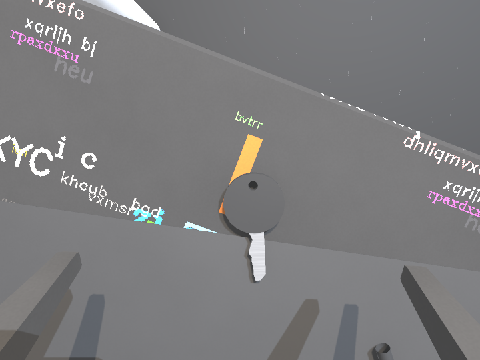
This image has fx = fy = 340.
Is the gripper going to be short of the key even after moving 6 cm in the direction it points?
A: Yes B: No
B
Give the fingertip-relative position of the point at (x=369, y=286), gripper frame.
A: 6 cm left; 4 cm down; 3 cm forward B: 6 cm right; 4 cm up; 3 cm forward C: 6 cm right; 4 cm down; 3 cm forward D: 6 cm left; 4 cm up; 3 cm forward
C
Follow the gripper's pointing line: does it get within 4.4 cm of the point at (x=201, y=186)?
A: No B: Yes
B
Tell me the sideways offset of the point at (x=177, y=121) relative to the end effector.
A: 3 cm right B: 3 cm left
B
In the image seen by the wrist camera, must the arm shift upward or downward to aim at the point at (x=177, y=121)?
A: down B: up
B
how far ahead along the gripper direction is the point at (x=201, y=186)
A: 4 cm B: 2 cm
A
